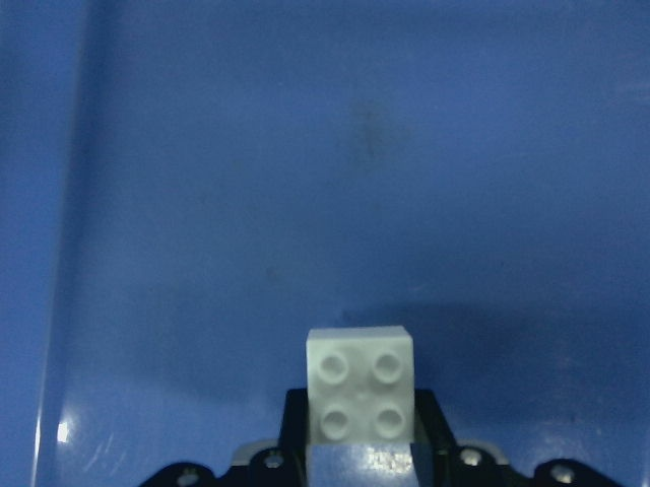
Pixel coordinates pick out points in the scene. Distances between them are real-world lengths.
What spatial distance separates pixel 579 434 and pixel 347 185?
0.117 m

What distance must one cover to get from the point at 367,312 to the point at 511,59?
0.340 feet

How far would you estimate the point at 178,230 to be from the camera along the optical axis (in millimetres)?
171

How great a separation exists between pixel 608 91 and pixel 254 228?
0.134 meters

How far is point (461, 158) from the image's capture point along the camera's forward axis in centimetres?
16.6

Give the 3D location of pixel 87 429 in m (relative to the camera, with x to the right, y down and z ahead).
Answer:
(-0.087, 0.067, 0.170)

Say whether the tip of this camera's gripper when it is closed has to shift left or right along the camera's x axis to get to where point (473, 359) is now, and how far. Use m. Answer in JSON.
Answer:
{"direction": "right", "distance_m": 0.038}

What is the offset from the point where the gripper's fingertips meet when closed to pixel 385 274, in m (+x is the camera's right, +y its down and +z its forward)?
(0.008, -0.047, 0.006)

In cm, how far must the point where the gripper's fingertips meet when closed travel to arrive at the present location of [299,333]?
3.5

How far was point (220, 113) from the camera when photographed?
172mm

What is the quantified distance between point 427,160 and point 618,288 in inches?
3.10

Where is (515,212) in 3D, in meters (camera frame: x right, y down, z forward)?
(0.066, -0.012, 0.165)

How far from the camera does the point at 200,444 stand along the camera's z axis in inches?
6.60

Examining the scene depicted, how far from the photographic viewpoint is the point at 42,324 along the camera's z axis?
0.551 feet

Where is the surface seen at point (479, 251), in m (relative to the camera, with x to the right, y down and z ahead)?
(0.053, 0.002, 0.165)

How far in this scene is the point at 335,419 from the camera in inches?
5.48

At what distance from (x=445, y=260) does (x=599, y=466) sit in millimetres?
87

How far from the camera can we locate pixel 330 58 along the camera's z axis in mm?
171

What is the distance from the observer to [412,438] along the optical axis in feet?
0.458

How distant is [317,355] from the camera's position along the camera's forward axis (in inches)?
5.55

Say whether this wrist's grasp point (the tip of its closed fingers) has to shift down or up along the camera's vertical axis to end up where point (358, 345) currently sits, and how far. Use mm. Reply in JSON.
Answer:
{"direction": "up", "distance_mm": 28}

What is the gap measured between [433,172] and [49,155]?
136 millimetres
